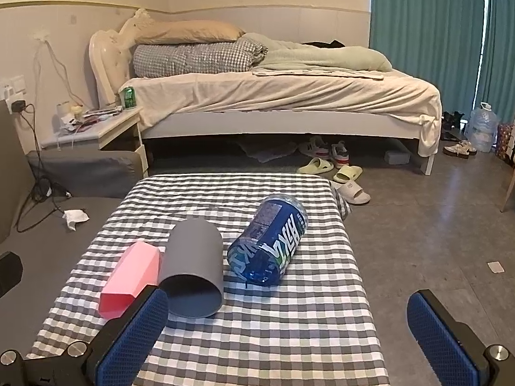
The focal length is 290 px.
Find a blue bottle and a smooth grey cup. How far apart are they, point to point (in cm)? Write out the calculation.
Blue bottle: pixel (259, 255), depth ≈ 30.1 cm
Smooth grey cup: pixel (191, 268), depth ≈ 26.2 cm
Gap across the image ≈ 6.3 cm
Depth gap = 30.1 − 26.2 = 3.9 cm
Distance = √(gap across the image² + depth gap²) = √(6.3² + 3.9²) = 7.4 cm
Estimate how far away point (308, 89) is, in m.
1.494
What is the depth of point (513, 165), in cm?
203.8
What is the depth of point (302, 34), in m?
2.632
